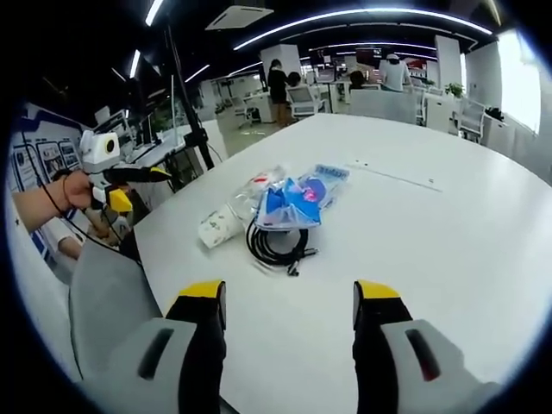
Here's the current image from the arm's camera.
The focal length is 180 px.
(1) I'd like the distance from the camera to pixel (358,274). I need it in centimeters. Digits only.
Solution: 24.3
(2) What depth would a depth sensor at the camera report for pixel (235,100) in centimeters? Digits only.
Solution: 439.2
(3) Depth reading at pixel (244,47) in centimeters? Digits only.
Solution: 392.1
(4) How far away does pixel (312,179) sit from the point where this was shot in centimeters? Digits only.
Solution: 43.9
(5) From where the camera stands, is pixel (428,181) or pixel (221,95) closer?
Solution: pixel (428,181)
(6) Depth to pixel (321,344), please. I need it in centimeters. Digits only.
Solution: 17.3
